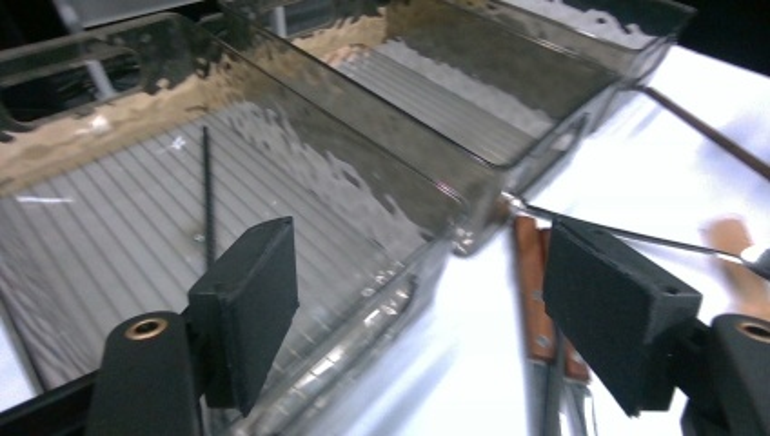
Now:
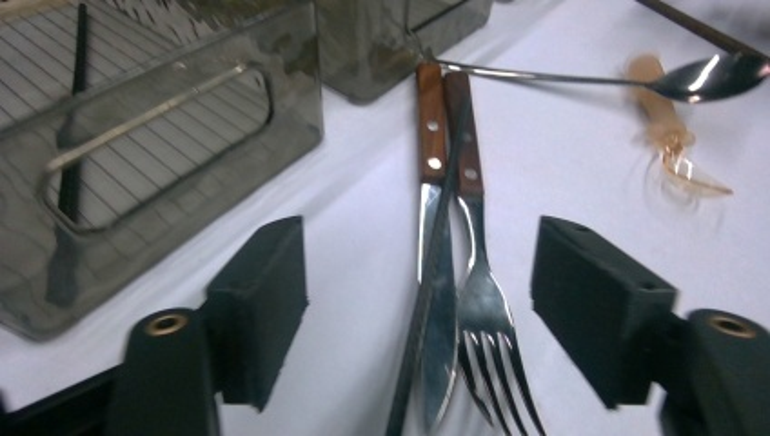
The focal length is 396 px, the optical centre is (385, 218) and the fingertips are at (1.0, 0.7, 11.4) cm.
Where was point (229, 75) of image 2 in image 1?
[390, 299]
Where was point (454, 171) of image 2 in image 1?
[562, 358]
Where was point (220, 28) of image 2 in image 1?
[343, 183]
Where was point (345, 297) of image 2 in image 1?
out of view
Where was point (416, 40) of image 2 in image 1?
[519, 198]
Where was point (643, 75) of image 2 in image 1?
[730, 240]
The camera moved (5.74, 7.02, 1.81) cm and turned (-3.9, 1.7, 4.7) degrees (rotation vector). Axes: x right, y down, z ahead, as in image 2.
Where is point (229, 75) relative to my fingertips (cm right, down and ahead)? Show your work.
Same point in image 1: (390, 299)
Lens distortion: small
Corrected for the turn = (390, 299) rotated by (3.9, -1.7, -4.7) degrees = (384, 271)
Disparity in y = 271 - 75 = 196 px
Pixels from centre = 271 - 218 = 53 px
Depth = (focal length * move down - pixels from centre * move ahead) / disparity = (396 * 7.02 - 53 * 1.81) / 196 = (2779.92 - 95.93) / 196 = 2683.99 / 196 = 13.7 cm
Right of the camera = (x - centre x) * depth / focal length = (229 - 385) * 13.7 / 396 = -5.4 cm
Down from the camera = (y - centre y) * depth / focal length = (75 - 218) * 13.7 / 396 = -4.9 cm
From the fingertips = (right, down, depth) - fingertips = (-5.4, -4.9, 13.7) - (1.0, 0.7, 11.4) = (-6.4, -5.6, 2.3) cm
Is that point where the fingertips would close? no
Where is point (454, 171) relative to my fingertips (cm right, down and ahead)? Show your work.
Same point in image 1: (562, 358)
Lens distortion: small
Corrected for the turn = (562, 358) rotated by (3.9, -1.7, -4.7) degrees = (554, 313)
Disparity in y = 313 - 171 = 142 px
Pixels from centre = 313 - 218 = 95 px
Depth = (focal length * move down - pixels from centre * move ahead) / disparity = (396 * 7.02 - 95 * 1.81) / 142 = (2779.92 - 171.95) / 142 = 2607.97 / 142 = 18.4 cm
Right of the camera = (x - centre x) * depth / focal length = (454 - 385) * 18.4 / 396 = 3.2 cm
Down from the camera = (y - centre y) * depth / focal length = (171 - 218) * 18.4 / 396 = -2.2 cm
From the fingertips = (right, down, depth) - fingertips = (3.2, -2.2, 18.4) - (1.0, 0.7, 11.4) = (2.2, -2.9, 7.0) cm
Is that point where the fingertips would close? no
